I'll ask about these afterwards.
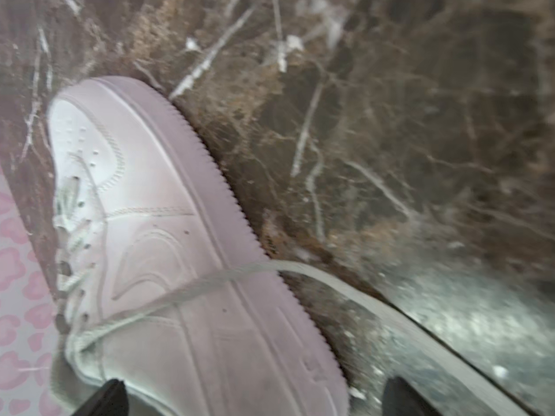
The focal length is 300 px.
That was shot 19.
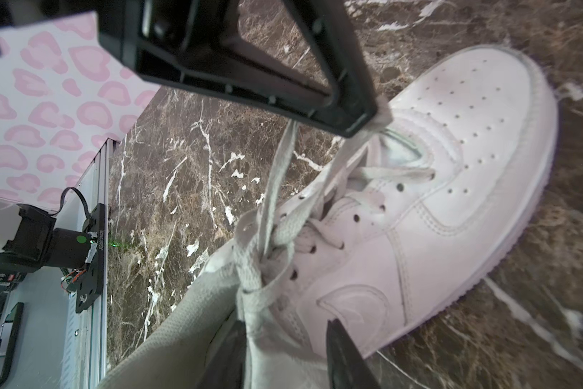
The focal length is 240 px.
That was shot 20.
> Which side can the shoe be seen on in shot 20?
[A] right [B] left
A
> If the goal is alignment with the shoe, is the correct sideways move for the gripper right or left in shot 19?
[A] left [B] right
A
